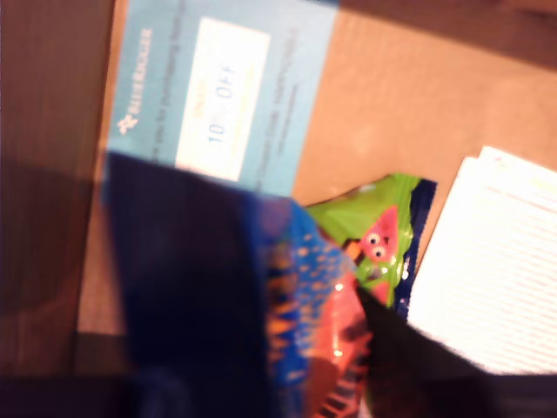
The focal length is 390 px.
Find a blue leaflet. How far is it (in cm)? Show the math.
Position in the image: (223, 87)
Endpoints: (119, 63), (314, 98)
Apparent size = √((314 − 119)² + (98 − 63)²) = 198 px
Real size ≈ 6.2 cm
Depth = focal length × real size ÷ apparent size = 390 × 6.2 ÷ 198 = 12.2 cm
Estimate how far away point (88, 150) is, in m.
0.12
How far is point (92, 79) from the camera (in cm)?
11.4
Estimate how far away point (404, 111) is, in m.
0.14
